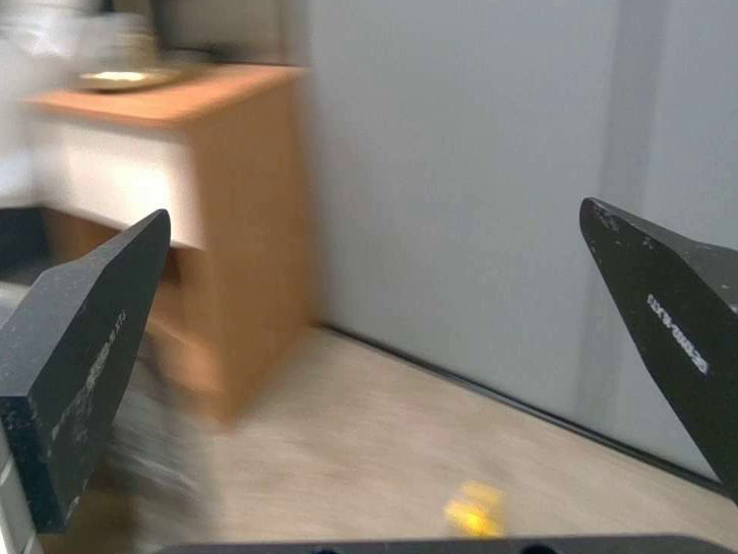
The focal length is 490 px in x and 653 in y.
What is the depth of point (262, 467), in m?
0.813
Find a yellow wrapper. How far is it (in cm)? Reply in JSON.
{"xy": [475, 509], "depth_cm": 71.6}
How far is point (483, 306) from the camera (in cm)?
85.4
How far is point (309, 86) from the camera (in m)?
0.865
